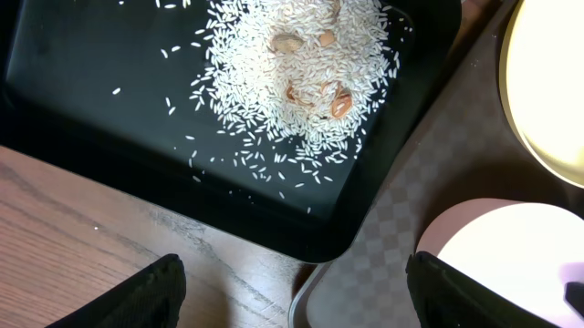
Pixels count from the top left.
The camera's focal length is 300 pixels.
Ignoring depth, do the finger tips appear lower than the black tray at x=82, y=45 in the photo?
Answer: Yes.
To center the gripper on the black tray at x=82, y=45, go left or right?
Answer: It's left for the black tray at x=82, y=45.
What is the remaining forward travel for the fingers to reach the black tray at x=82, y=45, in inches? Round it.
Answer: 6 in.
